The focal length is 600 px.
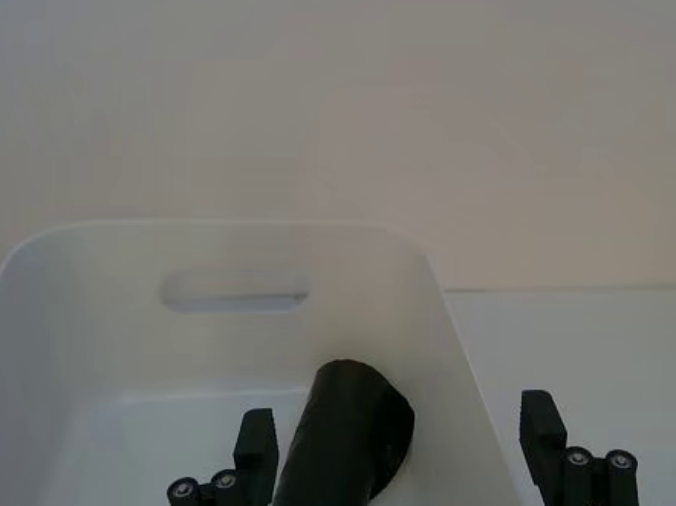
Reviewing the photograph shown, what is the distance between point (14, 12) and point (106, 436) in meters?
0.23

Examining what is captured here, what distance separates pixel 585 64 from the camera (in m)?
0.36

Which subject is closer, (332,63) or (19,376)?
(19,376)

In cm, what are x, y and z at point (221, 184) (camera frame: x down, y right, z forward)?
(-4.4, -7.4, 38.8)

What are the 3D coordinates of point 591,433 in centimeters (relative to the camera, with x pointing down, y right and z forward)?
(11.0, 15.5, 36.0)

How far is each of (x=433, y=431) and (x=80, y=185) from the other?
25.4 centimetres

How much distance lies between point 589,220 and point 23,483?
0.39 meters

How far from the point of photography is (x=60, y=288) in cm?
30.9

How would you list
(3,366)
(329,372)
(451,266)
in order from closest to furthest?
(3,366) < (329,372) < (451,266)

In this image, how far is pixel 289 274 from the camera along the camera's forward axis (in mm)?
337

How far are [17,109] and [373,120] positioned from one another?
0.20m

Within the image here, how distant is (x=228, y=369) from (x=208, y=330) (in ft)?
0.10

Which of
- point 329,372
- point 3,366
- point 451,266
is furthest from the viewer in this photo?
point 451,266

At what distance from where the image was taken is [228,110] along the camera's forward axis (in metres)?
0.36

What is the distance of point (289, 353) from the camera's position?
36.5 centimetres

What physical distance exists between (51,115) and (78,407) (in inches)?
6.44

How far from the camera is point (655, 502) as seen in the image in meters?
0.32

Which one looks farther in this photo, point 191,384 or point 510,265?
point 510,265

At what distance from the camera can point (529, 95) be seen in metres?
0.37

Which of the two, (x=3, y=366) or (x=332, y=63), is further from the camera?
(x=332, y=63)

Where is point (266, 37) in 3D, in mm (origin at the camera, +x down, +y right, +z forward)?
(-120, -39, 332)

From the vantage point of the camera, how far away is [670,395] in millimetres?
389

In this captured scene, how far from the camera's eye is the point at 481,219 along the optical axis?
0.43 meters
